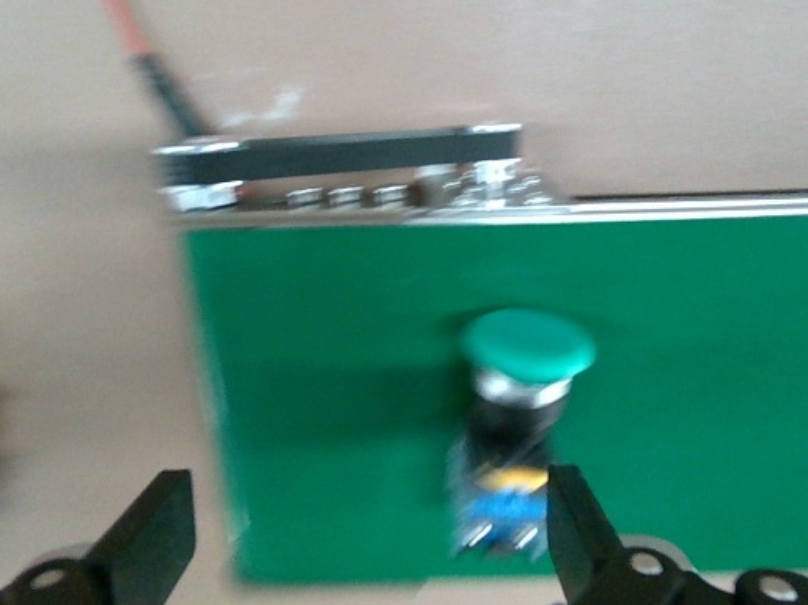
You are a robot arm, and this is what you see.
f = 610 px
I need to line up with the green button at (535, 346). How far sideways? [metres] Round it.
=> 0.05 to the right
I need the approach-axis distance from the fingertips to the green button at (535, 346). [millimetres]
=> 38
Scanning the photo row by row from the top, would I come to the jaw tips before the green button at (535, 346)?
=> no
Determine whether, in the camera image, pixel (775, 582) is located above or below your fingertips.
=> below
